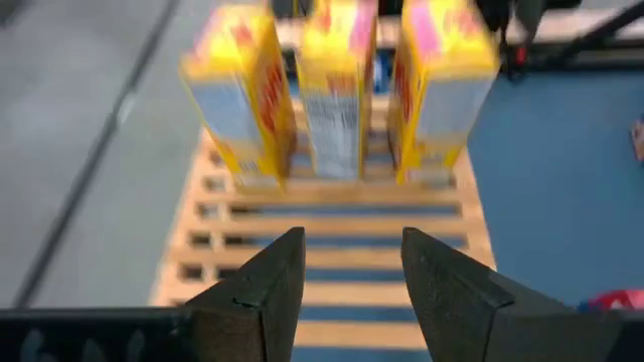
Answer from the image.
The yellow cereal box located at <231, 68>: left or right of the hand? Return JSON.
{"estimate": "left"}
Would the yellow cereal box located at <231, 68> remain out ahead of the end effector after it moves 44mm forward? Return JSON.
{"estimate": true}
